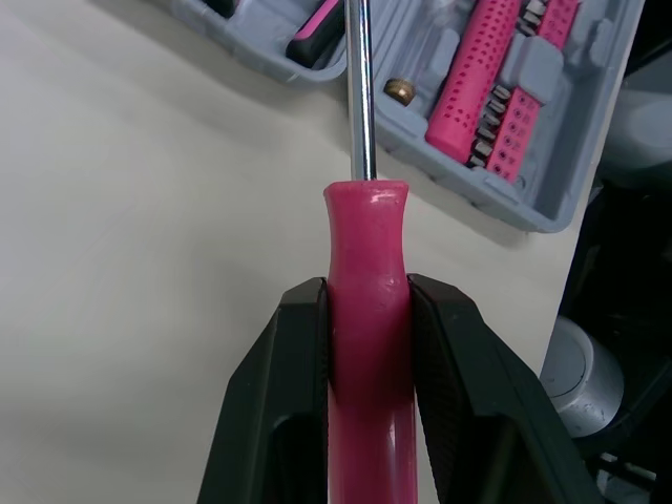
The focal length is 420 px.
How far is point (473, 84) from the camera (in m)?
0.187
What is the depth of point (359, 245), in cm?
8.7
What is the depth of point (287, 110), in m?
0.183
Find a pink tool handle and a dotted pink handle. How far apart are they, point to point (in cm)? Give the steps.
Pink tool handle: pixel (479, 58), depth ≈ 18.9 cm
Dotted pink handle: pixel (519, 121), depth ≈ 19.6 cm
Gap in the image plane ≈ 3.4 cm
Depth gap = 19.6 - 18.9 = 0.7 cm
Straight-line distance = √(gap in the image plane² + depth gap²) = √(3.4² + 0.7²) = 3.5 cm
